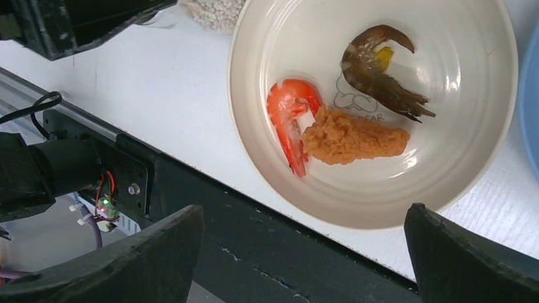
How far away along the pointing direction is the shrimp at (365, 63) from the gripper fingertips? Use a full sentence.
Measured along the approach axis, the fingertips are short of the shrimp at (365, 63) by 12.6 centimeters.
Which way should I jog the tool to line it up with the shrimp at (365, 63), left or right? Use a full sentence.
To line up with the shrimp at (365, 63), the gripper must shift right.
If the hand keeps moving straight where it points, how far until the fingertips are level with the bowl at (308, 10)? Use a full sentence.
The remaining forward travel before the fingers are even with the bowl at (308, 10) is 16.7 centimeters.
